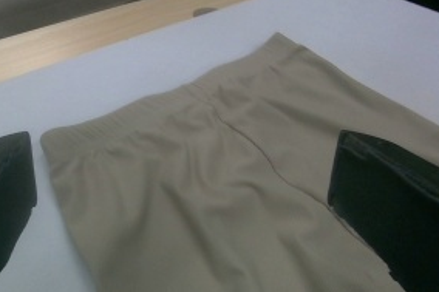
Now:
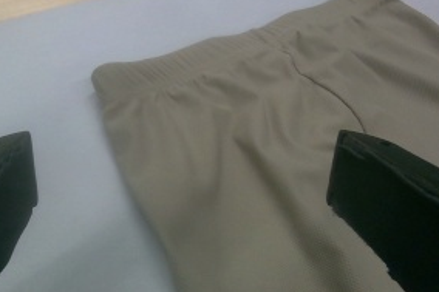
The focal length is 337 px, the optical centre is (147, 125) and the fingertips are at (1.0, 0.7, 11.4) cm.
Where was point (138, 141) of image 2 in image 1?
[78, 193]
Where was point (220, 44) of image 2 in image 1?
[153, 101]
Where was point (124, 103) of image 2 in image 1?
[67, 161]
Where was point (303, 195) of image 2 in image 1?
[212, 229]
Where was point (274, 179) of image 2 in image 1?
[190, 217]
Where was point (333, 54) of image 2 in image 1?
[246, 104]
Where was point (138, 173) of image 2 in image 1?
[77, 222]
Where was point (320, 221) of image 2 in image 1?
[226, 251]
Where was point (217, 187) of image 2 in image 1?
[143, 227]
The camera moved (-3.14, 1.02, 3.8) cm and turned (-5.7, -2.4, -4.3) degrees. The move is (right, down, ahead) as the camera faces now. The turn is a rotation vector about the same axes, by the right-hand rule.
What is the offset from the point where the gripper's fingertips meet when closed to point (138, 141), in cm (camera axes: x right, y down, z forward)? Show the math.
Match in image 1: (78, 193)
Lens distortion: small
With the camera's turn undone = (78, 193) rotated by (5.7, 2.4, 4.3) degrees = (90, 154)
Disparity in x = 90 - 138 = -48 px
Pixels from centre = 90 - 147 = -57 px
Depth = (focal length * move right - pixels from centre * move ahead) / disparity = (337 * (-3.14) - (-57) * 3.8) / (-48) = (-1058.18 - (-216.6)) / (-48) = -841.58 / (-48) = 17.5 cm
Right of the camera = (x - centre x) * depth / focal length = (138 - 147) * 17.5 / 337 = -0.5 cm
Down from the camera = (y - centre y) * depth / focal length = (141 - 125) * 17.5 / 337 = 0.8 cm
From the fingertips = (right, down, depth) - fingertips = (-0.5, 0.8, 17.5) - (1.0, 0.7, 11.4) = (-1.5, 0.1, 6.1) cm
Would closing now pinch that exact spot? no
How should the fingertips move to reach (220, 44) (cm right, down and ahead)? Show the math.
Match in image 1: (153, 101)
Lens distortion: small
With the camera's turn undone = (153, 101) rotated by (5.7, 2.4, 4.3) degrees = (170, 68)
Disparity in x = 170 - 220 = -50 px
Pixels from centre = 170 - 147 = 23 px
Depth = (focal length * move right - pixels from centre * move ahead) / disparity = (337 * (-3.14) - 23 * 3.8) / (-50) = (-1058.18 - 87.4) / (-50) = -1145.58 / (-50) = 22.9 cm
Right of the camera = (x - centre x) * depth / focal length = (220 - 147) * 22.9 / 337 = 5.0 cm
Down from the camera = (y - centre y) * depth / focal length = (44 - 125) * 22.9 / 337 = -5.5 cm
From the fingertips = (right, down, depth) - fingertips = (5.0, -5.5, 22.9) - (1.0, 0.7, 11.4) = (4.0, -6.2, 11.5) cm
Would closing now pinch that exact spot? no
